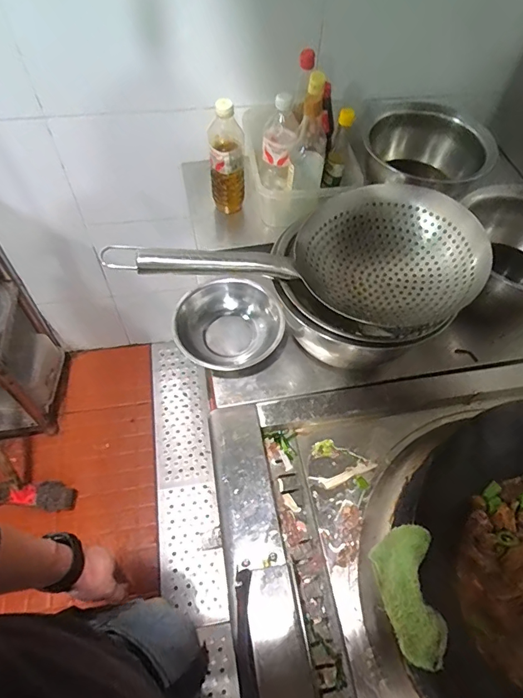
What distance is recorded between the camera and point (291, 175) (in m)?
0.901

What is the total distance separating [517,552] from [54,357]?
1.412 metres

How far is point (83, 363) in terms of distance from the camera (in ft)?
5.548

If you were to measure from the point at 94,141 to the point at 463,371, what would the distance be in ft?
3.090

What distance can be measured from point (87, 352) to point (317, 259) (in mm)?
1252

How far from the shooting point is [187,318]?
0.824 m

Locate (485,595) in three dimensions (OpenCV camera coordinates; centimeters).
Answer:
(28.1, 31.0, 56.1)

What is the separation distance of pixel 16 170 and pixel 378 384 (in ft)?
3.182

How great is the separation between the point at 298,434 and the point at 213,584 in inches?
30.77

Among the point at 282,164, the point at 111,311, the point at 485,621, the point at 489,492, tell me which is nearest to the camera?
the point at 485,621

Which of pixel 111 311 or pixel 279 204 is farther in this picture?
pixel 111 311

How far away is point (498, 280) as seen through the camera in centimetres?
80.1

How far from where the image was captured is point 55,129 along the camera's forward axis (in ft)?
3.183

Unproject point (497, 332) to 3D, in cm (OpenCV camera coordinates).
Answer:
(45.2, -3.2, 85.4)

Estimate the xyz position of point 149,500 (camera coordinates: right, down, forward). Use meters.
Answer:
(-0.360, 0.489, 1.438)

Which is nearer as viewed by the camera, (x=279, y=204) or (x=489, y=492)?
(x=489, y=492)

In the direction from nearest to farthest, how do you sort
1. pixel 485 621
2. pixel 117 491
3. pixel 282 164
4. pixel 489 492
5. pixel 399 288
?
pixel 485 621 < pixel 489 492 < pixel 399 288 < pixel 282 164 < pixel 117 491

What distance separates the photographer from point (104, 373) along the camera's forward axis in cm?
169.9

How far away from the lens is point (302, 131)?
88.5 cm

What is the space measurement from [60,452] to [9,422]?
0.620 ft

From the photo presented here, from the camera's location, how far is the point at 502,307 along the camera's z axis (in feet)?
2.702

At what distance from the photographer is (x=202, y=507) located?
1442mm

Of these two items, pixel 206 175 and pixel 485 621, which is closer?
pixel 485 621
